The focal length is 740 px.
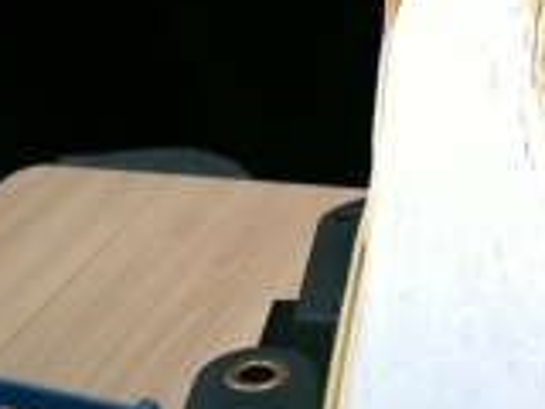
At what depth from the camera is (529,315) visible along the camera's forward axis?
0.233 feet

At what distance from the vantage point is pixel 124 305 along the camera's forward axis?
492 mm

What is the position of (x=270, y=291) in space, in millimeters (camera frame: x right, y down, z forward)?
(0, 55, 473)

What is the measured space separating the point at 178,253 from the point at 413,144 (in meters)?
0.44

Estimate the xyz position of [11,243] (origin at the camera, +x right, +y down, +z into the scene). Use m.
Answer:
(-0.186, 0.031, 0.581)

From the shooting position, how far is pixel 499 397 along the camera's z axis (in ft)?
0.21

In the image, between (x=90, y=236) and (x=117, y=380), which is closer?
(x=117, y=380)

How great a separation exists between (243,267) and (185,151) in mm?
1087

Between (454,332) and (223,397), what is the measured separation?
0.03m

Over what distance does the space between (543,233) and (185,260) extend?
0.45 meters

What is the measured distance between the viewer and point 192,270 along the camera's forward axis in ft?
1.67

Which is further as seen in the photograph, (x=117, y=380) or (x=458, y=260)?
(x=117, y=380)

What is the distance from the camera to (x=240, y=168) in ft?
4.94

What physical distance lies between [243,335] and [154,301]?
0.07m

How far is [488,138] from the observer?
0.312 ft

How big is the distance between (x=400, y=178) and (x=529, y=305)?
0.03m

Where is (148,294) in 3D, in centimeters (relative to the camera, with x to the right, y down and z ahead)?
(-7.8, 5.9, 49.6)

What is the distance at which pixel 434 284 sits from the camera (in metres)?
0.08

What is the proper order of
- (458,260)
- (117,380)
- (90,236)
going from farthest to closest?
(90,236) → (117,380) → (458,260)

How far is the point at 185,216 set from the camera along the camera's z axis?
566 millimetres

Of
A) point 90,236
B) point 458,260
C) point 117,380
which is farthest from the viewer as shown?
point 90,236

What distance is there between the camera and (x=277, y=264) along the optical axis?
0.50 metres
